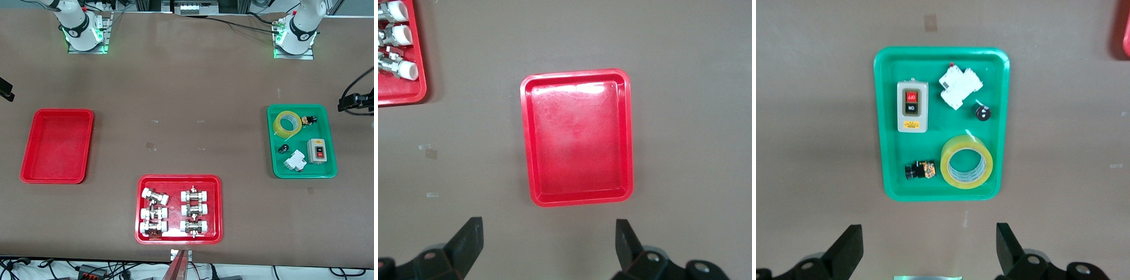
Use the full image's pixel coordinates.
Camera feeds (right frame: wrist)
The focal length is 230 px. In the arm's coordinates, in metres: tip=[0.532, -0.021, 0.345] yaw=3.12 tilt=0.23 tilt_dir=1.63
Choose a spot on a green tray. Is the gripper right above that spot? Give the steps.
Green tray: pixel (886, 146)
Where the gripper would land: (936, 121)
Gap right in the image ≈ -0.109 m
Gap up in the image ≈ -0.046 m
Image right, in the arm's axes = (cos(yaw), sin(yaw)) = (cos(3.12), sin(3.12)) = (-1.000, 0.022)
Image up, in the arm's axes = (-sin(yaw), cos(yaw)) = (-0.022, -1.000)
Move = gap right × image right + gap up × image up = -0.109 × (-1.000, 0.022) + (-0.046) × (-0.022, -1.000) = (0.110, 0.044) m
Target = tip + move = (0.532, -0.021) + (0.110, 0.044) = (0.642, 0.023) m
Length of the move = √(0.110² + 0.044²) = 0.118 m
Lined up (within 0.02 m)? 0.118 ≥ 0.02, so no
